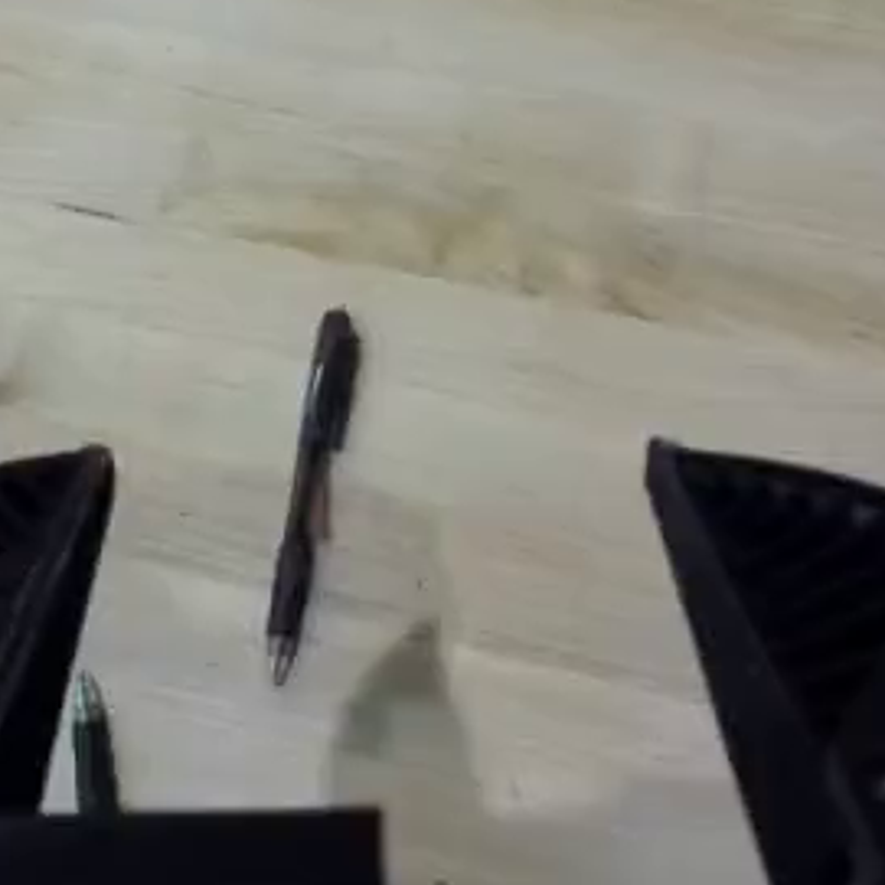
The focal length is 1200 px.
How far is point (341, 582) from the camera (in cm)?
44.0
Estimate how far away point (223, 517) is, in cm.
45.3
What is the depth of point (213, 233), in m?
0.494
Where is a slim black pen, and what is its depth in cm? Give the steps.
Pixel: (337, 347)
Opposite edges: (279, 684), (344, 311)
Apparent size = √((344 - 279)² + (684 - 311)²) = 379 px
Physical size ≈ 14.3 cm
Depth = focal length × physical size / apparent size = 1200 × 14.3 / 379 = 45.3 cm
